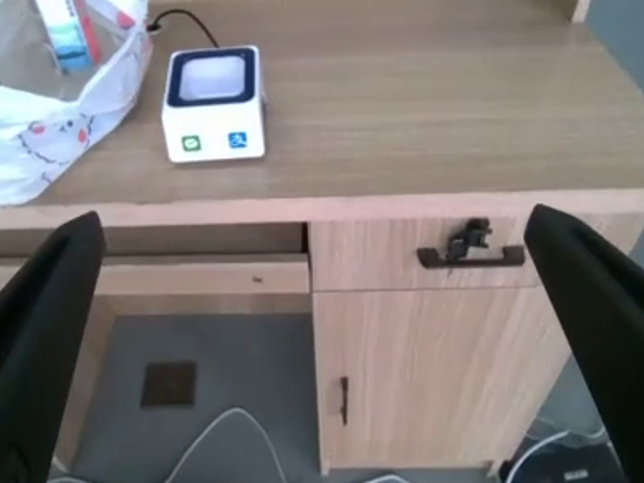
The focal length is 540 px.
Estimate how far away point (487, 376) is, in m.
0.726
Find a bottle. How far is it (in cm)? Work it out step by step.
Pixel: (70, 40)
Opposite edges: (41, 17), (83, 3)
Apparent span = √((83 − 41)² + (17 − 3)²) = 44 px
Real span ≈ 4.7 cm
Distance = focal length × real span ÷ apparent span = 540 × 4.7 ÷ 44 = 57.7 cm
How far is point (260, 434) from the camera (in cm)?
114.6
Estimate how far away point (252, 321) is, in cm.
133.3
